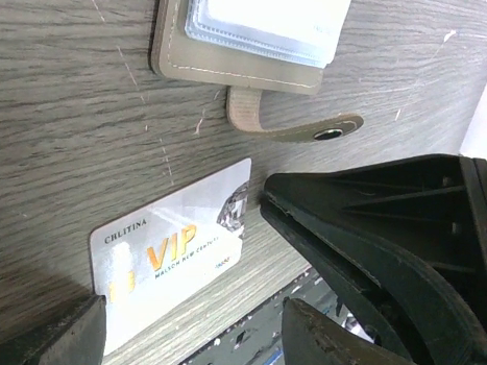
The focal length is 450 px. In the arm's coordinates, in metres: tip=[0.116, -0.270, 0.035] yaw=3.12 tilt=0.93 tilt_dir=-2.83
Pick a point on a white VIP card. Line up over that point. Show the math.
White VIP card: at (168, 246)
Where the gripper would land: (138, 275)
Gap right in the picture ~ 0.016 m
Gap up in the picture ~ 0.003 m
Picture right, in the arm's axes = (cos(yaw), sin(yaw)) = (cos(3.12), sin(3.12)) = (-1.000, 0.022)
Picture up, in the arm's axes = (-sin(yaw), cos(yaw)) = (-0.022, -1.000)
Move = gap right * picture right + gap up * picture up = 0.016 * (-1.000, 0.022) + 0.003 * (-0.022, -1.000) = (-0.016, -0.003) m
New position = tip + move = (0.116, -0.270) + (-0.016, -0.003) = (0.100, -0.273) m
Distance to move = sqrt((-0.016)**2 + (-0.003)**2) = 0.016 m
Lined up already (within 0.02 m)? 0.016 < 0.02, so yes
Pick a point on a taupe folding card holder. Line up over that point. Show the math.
Taupe folding card holder: at (189, 58)
Where the gripper would land: (138, 275)
Gap right in the picture ~ 0.021 m
Gap up in the picture ~ 0.070 m
Picture right, in the arm's axes = (cos(yaw), sin(yaw)) = (cos(3.12), sin(3.12)) = (-1.000, 0.022)
Picture up, in the arm's axes = (-sin(yaw), cos(yaw)) = (-0.022, -1.000)
Move = gap right * picture right + gap up * picture up = 0.021 * (-1.000, 0.022) + 0.070 * (-0.022, -1.000) = (-0.023, -0.070) m
New position = tip + move = (0.116, -0.270) + (-0.023, -0.070) = (0.093, -0.340) m
Distance to move = sqrt((-0.023)**2 + (-0.070)**2) = 0.074 m
Lined up already (within 0.02 m)? 0.074 >= 0.02, so no
